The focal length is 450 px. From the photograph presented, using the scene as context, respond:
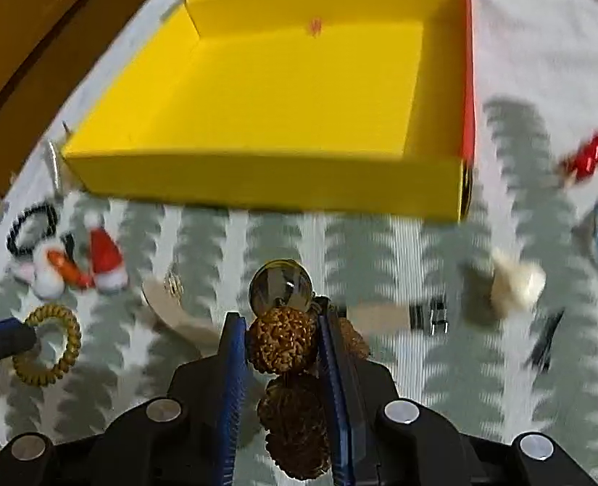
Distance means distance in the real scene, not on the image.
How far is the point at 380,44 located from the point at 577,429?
0.366 meters

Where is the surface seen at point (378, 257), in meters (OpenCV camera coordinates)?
(0.050, 0.009, 0.284)

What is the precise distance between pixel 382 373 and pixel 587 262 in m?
0.221

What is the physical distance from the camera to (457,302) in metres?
0.256

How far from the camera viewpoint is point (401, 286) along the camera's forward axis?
0.891 ft

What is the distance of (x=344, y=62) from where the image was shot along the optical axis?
0.396 meters

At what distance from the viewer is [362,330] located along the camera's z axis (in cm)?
26.4

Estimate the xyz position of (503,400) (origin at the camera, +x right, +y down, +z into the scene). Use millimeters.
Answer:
(115, 89, 223)

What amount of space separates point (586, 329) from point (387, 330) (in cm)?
12.3

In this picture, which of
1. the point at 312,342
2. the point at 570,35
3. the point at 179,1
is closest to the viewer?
the point at 312,342

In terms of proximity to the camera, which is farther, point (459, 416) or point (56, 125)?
point (56, 125)

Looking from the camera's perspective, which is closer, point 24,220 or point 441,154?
point 441,154

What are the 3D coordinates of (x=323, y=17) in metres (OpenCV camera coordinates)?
(0.028, -0.240, 0.436)

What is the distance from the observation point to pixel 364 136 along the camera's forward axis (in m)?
0.331

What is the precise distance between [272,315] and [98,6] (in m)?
1.368

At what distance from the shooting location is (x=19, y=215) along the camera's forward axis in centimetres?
40.8

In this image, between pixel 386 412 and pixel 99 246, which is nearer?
pixel 386 412

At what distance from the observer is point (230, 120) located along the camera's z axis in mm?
390

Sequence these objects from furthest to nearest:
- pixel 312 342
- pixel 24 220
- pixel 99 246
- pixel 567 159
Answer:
1. pixel 24 220
2. pixel 99 246
3. pixel 567 159
4. pixel 312 342

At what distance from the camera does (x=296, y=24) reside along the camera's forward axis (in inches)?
17.82

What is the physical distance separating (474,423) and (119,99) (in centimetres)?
40.7

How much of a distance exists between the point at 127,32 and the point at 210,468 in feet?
2.178

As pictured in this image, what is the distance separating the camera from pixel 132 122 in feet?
1.383
